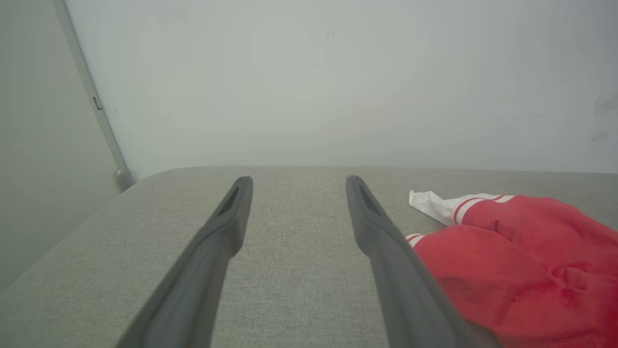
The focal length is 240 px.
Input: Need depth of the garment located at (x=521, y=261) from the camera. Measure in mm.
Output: 177
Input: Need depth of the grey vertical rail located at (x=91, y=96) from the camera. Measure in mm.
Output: 639
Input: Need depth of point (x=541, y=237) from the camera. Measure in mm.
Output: 213
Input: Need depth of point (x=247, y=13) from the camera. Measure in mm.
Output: 547
